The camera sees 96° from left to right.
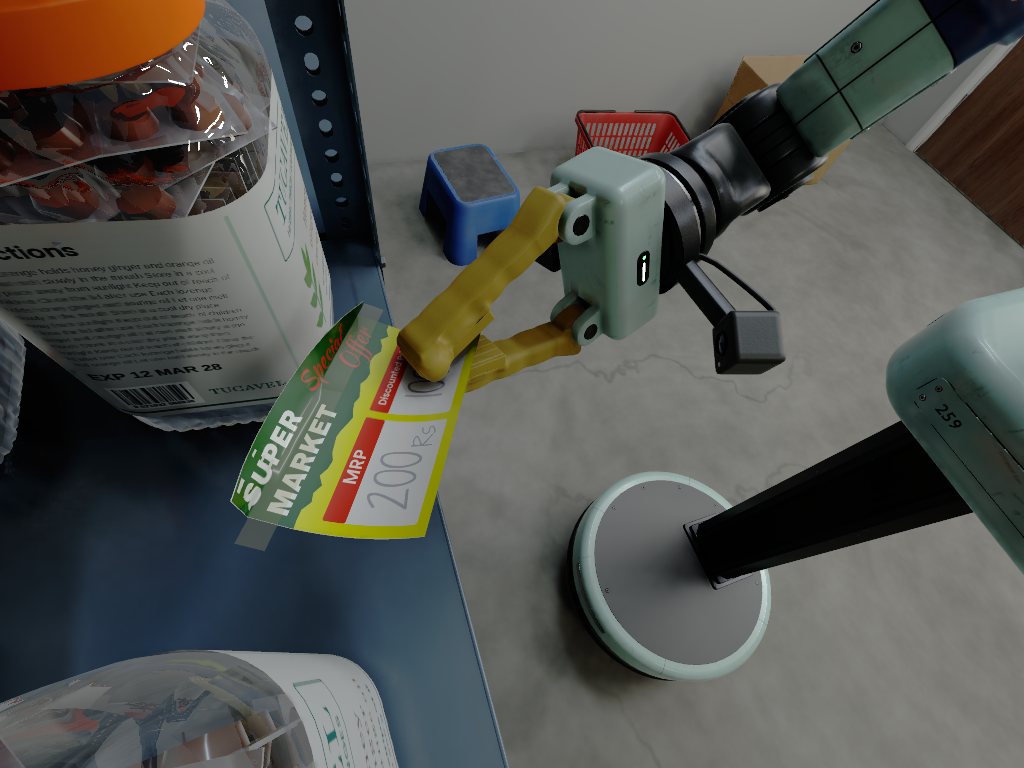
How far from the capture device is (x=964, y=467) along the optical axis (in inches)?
12.85

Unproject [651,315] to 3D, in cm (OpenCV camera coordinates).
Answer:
(7.6, -3.7, 25.2)

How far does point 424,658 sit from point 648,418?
4.019 feet

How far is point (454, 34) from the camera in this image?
153.1 cm

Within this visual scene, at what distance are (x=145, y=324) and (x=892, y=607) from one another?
1.647m

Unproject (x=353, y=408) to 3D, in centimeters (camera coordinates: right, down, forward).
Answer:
(-6.6, 1.0, 19.2)

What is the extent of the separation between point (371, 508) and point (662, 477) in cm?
102.3

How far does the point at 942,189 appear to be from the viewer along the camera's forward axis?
2.305 metres

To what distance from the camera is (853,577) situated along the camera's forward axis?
48.71 inches

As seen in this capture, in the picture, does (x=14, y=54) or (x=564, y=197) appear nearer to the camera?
(x=14, y=54)

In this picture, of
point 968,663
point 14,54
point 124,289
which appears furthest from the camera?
point 968,663

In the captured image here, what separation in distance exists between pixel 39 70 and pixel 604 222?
0.632 ft

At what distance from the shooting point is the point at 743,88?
6.060 ft

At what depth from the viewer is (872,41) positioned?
205mm

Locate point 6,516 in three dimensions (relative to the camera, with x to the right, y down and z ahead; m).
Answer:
(-0.300, 0.079, 0.276)

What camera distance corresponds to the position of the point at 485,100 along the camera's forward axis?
1751 millimetres

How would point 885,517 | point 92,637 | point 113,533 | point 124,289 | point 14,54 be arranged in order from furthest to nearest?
1. point 885,517
2. point 113,533
3. point 92,637
4. point 124,289
5. point 14,54

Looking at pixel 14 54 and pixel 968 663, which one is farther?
pixel 968 663

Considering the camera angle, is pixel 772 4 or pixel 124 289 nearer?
pixel 124 289

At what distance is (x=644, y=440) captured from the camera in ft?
4.467

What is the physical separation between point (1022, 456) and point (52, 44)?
507 mm

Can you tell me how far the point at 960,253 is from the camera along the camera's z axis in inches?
80.74

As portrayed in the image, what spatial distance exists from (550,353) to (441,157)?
1521 mm
